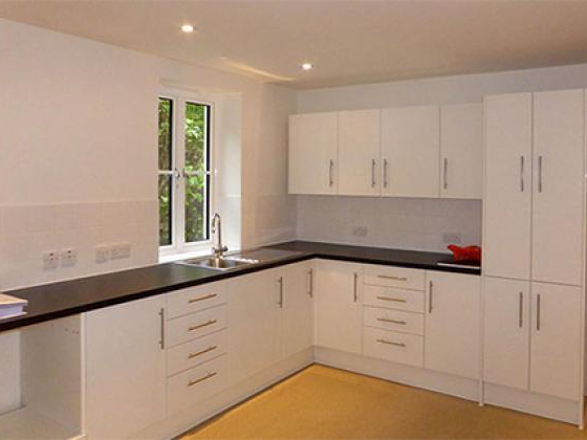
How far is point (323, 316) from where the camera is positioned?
4.31m

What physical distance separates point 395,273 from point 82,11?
8.47 feet

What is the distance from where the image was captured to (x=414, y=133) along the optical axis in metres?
4.17

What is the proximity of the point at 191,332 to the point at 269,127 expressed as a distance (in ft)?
7.10

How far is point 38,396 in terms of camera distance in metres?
2.84

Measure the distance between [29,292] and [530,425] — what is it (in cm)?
301

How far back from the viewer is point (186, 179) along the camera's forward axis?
4.25 meters

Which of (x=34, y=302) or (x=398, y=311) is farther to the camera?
(x=398, y=311)

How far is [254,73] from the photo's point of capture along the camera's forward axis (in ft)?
14.0

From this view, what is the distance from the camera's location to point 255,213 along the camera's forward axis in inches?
183

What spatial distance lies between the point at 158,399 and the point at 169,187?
1.65 metres

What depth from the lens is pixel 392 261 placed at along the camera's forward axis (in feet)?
13.0

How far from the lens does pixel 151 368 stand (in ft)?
9.80

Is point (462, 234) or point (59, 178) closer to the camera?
point (59, 178)

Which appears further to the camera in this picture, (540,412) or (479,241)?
(479,241)

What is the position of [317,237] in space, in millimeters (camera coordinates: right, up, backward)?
(216, -158, -5051)

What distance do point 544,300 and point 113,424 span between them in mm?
2612

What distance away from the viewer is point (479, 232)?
13.9ft

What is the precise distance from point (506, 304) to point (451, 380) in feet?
2.31

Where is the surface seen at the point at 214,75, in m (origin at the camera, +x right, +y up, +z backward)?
(-0.59, 1.08, -4.13)

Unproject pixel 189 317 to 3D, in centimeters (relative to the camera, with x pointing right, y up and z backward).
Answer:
(-60, -57, -319)

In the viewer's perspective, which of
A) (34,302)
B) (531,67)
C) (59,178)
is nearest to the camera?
(34,302)

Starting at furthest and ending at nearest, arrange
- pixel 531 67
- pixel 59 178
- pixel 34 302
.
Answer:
pixel 531 67 → pixel 59 178 → pixel 34 302
